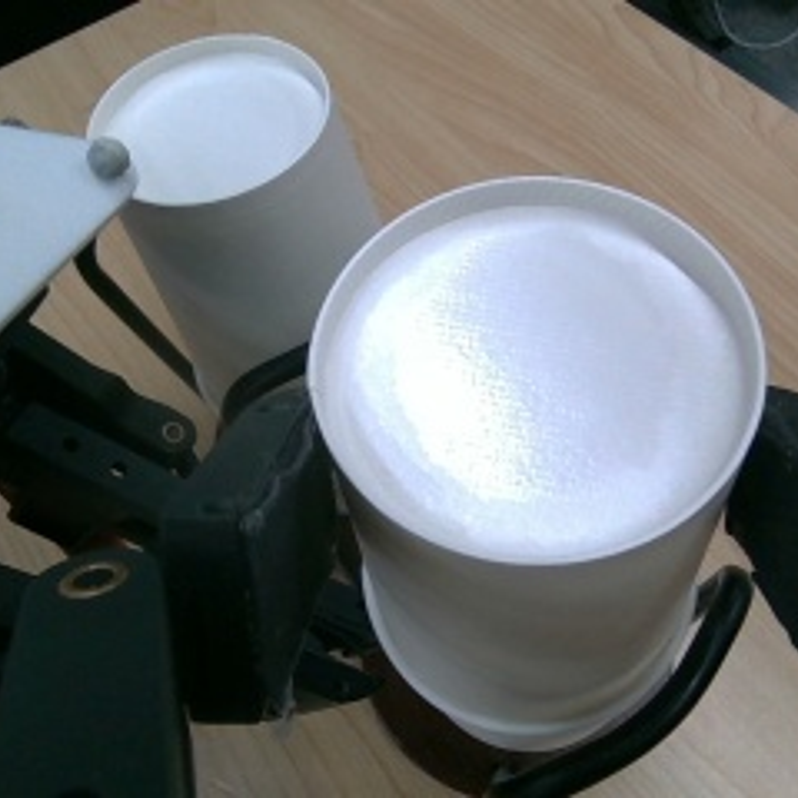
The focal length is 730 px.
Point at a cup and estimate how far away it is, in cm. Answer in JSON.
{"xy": [247, 217], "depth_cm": 15.4}
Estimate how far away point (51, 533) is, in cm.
16.3
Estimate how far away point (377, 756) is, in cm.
24.5
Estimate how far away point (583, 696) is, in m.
0.112
